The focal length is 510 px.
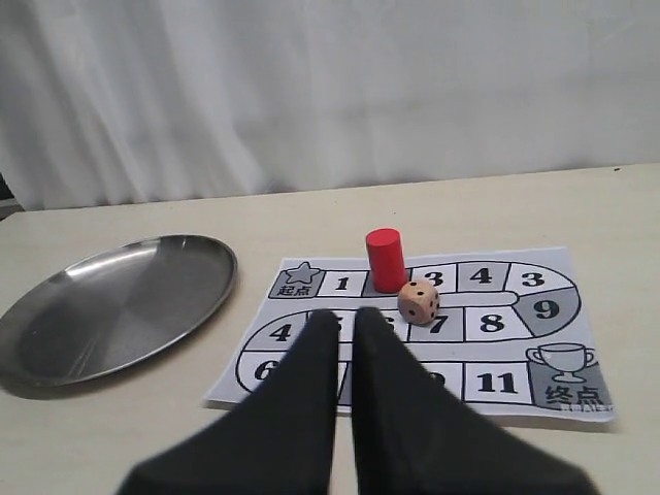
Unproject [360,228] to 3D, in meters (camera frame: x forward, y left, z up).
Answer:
(0.624, -0.039, -0.001)

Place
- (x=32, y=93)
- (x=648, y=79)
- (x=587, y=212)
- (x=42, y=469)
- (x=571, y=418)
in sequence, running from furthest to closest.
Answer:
(x=32, y=93)
(x=648, y=79)
(x=587, y=212)
(x=42, y=469)
(x=571, y=418)

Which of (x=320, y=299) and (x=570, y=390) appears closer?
(x=570, y=390)

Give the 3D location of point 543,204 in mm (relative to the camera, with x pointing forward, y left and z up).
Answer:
(590, -248, 26)

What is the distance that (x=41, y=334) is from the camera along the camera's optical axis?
539 millimetres

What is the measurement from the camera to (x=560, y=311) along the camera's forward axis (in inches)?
16.62

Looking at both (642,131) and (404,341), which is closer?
(404,341)

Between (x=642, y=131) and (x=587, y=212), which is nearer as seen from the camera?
(x=587, y=212)

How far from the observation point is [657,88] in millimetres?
598

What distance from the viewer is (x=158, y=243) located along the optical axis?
2.163 ft

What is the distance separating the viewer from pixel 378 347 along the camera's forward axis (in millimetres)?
95

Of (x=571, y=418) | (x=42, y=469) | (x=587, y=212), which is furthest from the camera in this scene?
(x=587, y=212)

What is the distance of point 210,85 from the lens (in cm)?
72.1

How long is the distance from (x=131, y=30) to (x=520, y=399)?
2.171ft

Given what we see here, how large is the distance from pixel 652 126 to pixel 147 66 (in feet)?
2.179

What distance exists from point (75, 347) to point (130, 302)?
2.92 inches

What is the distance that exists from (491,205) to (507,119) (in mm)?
124

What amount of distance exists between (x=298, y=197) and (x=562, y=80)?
37.4 centimetres

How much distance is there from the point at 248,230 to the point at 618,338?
44.5cm

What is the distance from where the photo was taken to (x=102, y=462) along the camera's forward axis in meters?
0.377

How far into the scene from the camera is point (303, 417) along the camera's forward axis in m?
0.070

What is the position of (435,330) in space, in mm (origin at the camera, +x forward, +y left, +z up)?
(434, -91, -88)

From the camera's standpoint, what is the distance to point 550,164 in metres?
0.667
